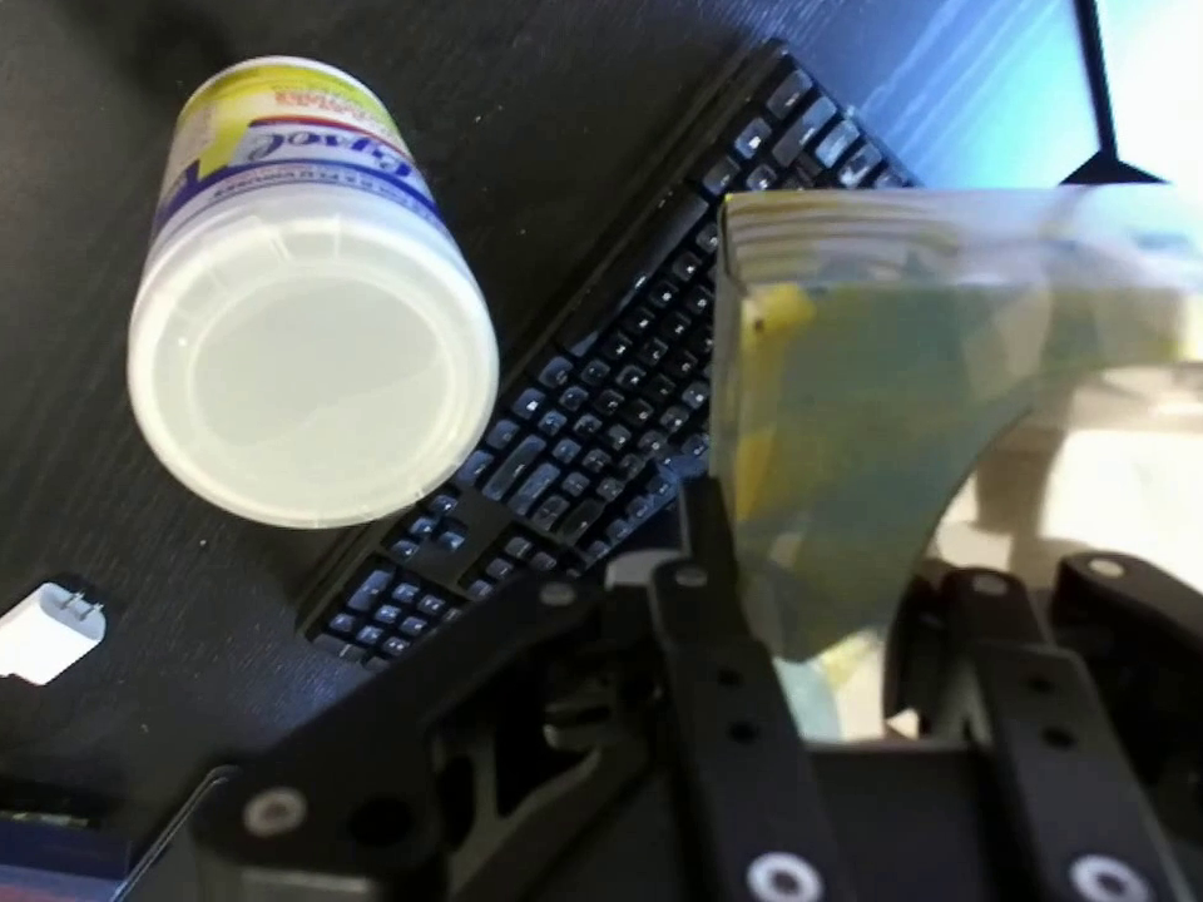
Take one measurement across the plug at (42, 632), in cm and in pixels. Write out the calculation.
Real span ≈ 4.5 cm
Edge pixels: (19, 603), (68, 665)
Span in pixels = sqrt((68 - 19)^2 + (665 - 603)^2) = 79 px
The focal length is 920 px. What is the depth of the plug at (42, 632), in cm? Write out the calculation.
Distance from the camera = focal length * real span / span in pixels = 920 * 4.5 / 79 = 52.4 cm
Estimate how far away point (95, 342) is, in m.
0.457
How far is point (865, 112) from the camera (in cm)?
50.9
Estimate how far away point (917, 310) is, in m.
0.124
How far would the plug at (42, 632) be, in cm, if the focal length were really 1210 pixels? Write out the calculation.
Distance from the camera = focal length * real span / span in pixels = 1210 * 4.5 / 79 = 68.9 cm
